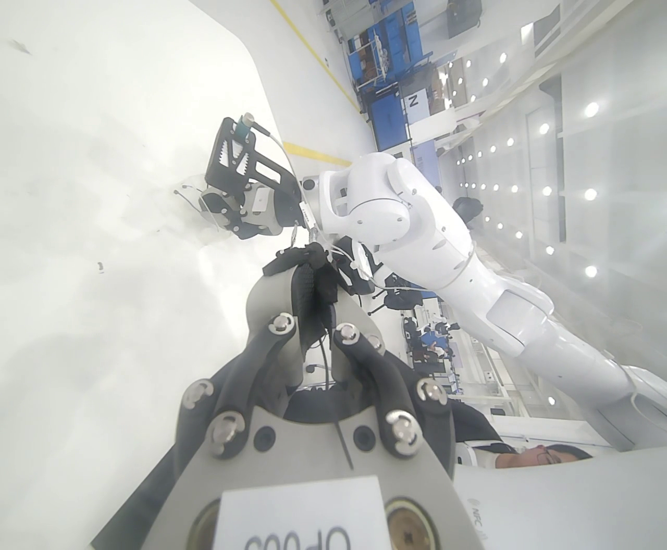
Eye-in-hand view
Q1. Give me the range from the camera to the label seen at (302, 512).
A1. 4.9cm.

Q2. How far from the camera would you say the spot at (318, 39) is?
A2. 344.0cm.

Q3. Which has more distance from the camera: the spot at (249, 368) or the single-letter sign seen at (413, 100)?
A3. The single-letter sign seen at (413, 100).

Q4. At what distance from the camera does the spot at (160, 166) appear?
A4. 31.5cm.

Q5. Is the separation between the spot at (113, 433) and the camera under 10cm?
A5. No.

